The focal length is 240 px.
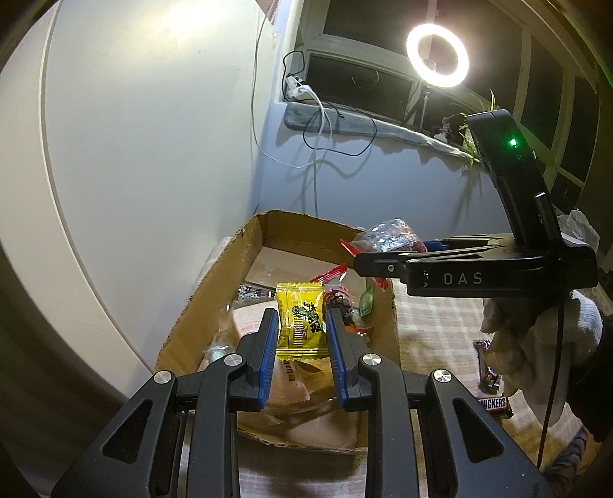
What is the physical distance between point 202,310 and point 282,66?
2.269ft

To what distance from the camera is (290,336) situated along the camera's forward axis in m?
0.116

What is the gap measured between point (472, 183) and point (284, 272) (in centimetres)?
76.5

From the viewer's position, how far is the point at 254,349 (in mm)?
87

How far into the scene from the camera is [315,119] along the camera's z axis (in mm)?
572

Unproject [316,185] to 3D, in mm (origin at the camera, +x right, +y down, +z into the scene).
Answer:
(46, -212, 705)

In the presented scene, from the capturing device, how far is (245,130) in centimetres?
39.5

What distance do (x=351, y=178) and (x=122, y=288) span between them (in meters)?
0.671

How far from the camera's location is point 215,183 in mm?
317

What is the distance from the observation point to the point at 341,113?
564 mm

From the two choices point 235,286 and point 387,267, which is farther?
point 235,286

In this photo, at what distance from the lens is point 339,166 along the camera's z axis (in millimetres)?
666

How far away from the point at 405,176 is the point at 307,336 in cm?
70.1

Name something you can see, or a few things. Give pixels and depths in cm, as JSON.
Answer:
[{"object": "yellow candy packet", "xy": [301, 322], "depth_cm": 11.9}]

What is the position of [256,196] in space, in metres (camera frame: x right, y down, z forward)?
(-0.134, -0.170, 0.678)

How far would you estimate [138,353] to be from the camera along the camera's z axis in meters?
0.153

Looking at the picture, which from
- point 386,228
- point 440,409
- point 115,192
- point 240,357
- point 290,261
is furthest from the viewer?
point 290,261

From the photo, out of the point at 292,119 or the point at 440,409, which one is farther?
the point at 292,119
